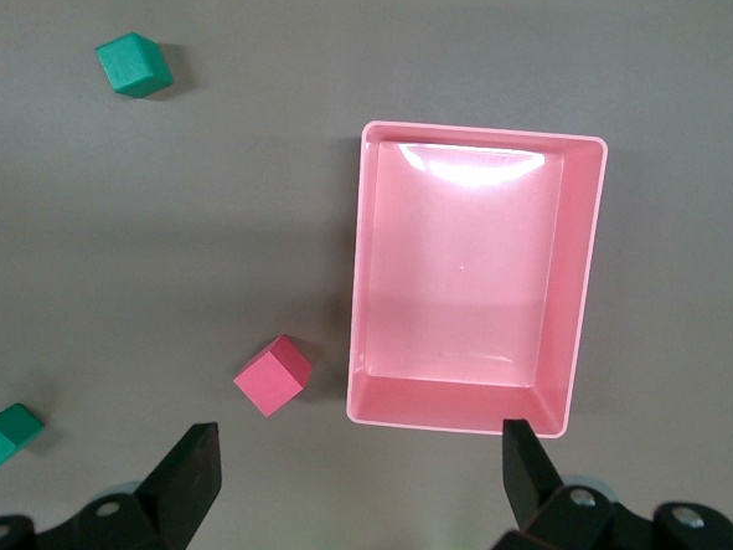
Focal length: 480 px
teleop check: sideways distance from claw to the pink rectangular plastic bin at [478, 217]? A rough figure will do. Right: 12 cm.
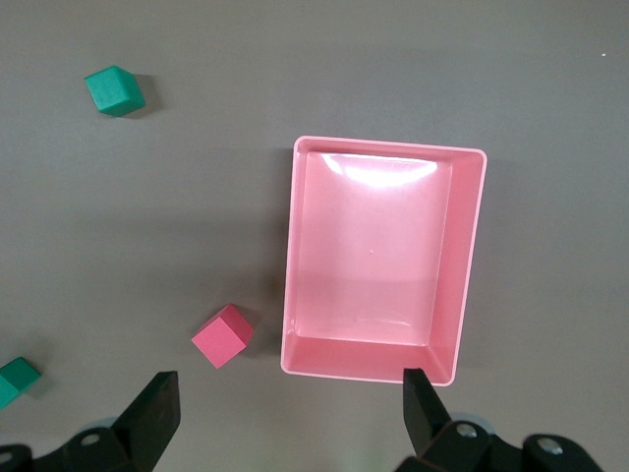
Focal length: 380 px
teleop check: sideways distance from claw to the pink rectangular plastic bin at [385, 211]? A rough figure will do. Right: 12 cm.
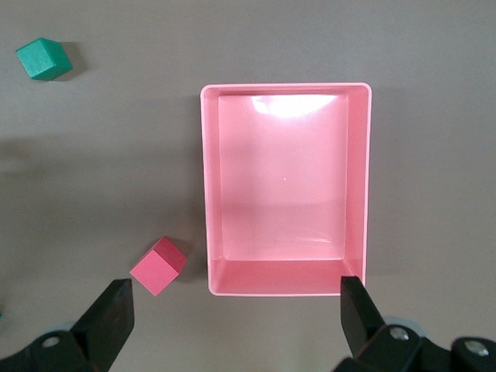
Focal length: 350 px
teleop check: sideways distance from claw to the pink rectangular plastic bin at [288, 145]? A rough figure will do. Right: 6 cm.
